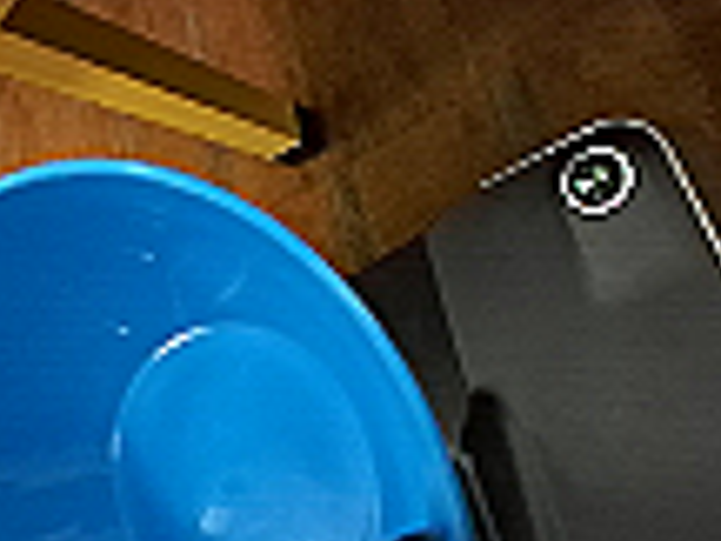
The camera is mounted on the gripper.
How far away does the blue bowl @ (103, 404) sit from the point where this was shot? (in m) Answer: 0.190 m
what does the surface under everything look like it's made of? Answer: It looks like brown wood.
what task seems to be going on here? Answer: Unclear from this one frame
Distance of pixel (70, 350) from the lens? (in m) Answer: 0.180 m
Find which of pixel (270, 50) and pixel (130, 217) lies farther from the camera. Answer: Pixel (270, 50)
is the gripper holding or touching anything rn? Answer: No gripper fingers are clearly visible, so I can't tell whether it's holding or touching anything.
